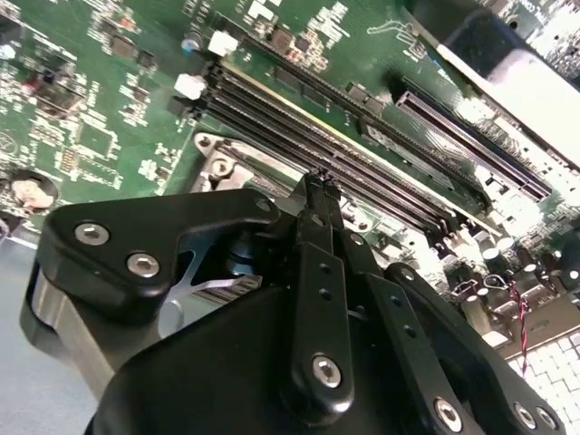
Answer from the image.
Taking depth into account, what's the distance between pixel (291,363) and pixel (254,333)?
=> Around 0.013 metres
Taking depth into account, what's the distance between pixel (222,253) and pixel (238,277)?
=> Around 0.009 metres
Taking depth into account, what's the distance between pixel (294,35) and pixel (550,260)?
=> Around 0.185 metres
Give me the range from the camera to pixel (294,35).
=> Around 0.136 metres
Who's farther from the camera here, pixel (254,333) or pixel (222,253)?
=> Pixel (222,253)
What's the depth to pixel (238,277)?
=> Around 0.107 metres
